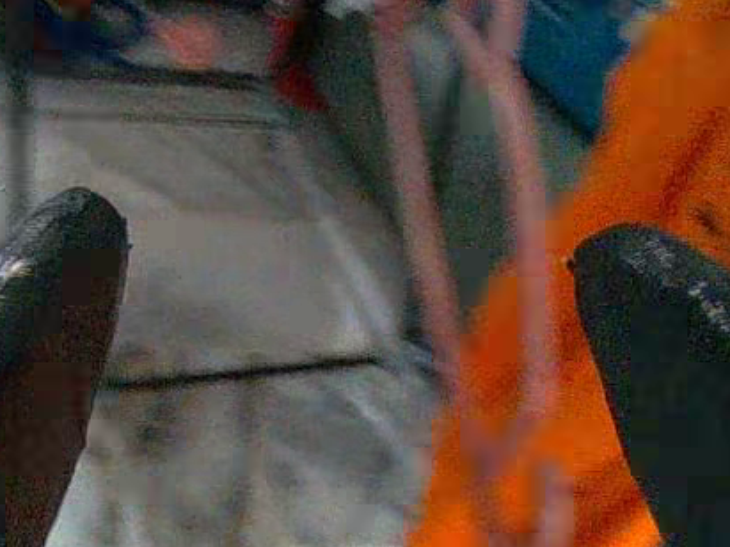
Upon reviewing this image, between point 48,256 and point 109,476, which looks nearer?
point 48,256

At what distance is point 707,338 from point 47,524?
7.4 cm

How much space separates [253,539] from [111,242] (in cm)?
83.7

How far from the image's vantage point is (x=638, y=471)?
0.306 ft

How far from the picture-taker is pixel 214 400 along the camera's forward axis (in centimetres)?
96.4

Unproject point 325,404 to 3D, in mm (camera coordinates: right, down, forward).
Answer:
(-56, 180, 1022)

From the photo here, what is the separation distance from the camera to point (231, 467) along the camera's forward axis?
2.990 ft

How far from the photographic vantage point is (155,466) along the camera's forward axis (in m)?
0.877

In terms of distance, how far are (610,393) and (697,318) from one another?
0.025 metres

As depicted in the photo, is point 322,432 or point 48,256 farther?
point 322,432

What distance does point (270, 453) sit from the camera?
37.13 inches

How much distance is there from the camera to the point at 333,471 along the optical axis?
95.8 cm

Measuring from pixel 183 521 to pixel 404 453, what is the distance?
1.029ft

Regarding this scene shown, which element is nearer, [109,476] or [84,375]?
[84,375]

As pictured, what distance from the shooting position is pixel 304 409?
3.302ft

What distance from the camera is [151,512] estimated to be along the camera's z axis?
84.0 centimetres

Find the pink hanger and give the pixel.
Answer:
(512,240)

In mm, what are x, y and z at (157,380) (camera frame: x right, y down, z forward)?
(-274, 141, 941)
